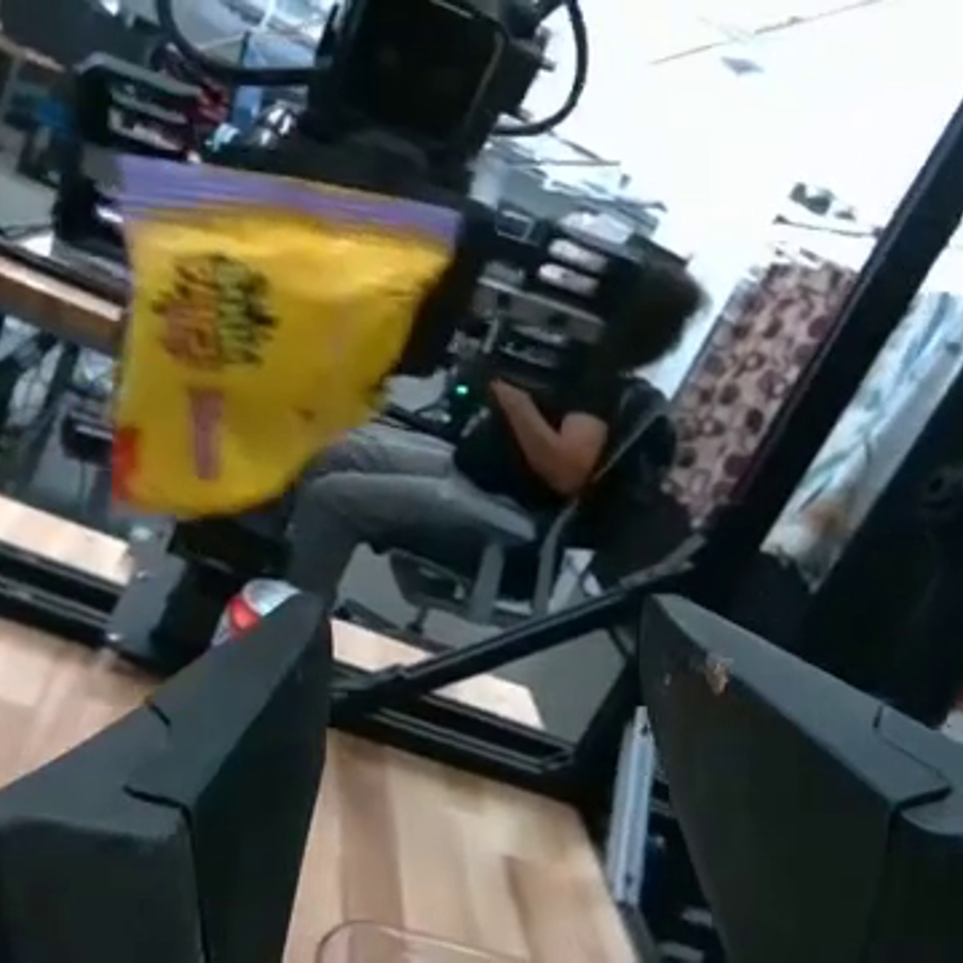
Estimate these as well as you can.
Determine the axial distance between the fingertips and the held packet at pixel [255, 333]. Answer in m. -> 0.093
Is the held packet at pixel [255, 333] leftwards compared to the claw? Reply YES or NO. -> YES
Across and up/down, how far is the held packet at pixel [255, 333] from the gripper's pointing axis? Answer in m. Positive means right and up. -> [-0.046, 0.023]
